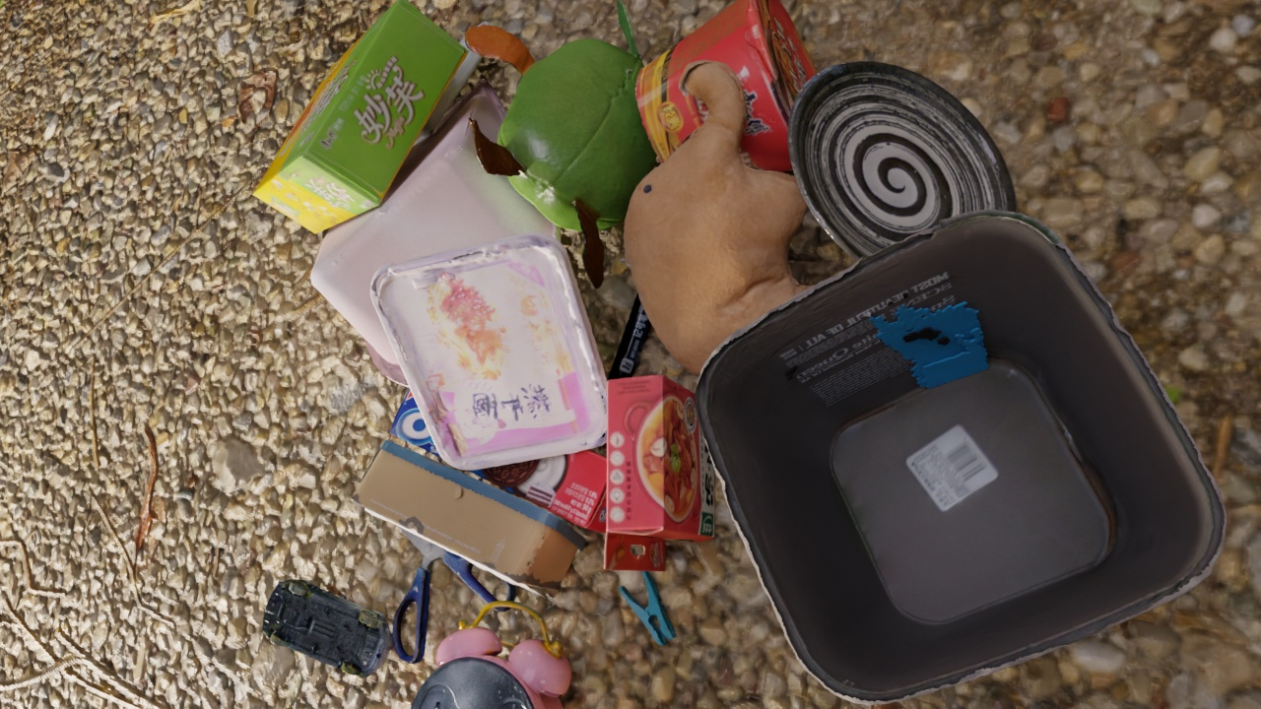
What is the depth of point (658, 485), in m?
0.61
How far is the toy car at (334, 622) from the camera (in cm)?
77.3
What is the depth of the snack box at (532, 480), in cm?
72.4
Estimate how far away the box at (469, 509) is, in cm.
69.8
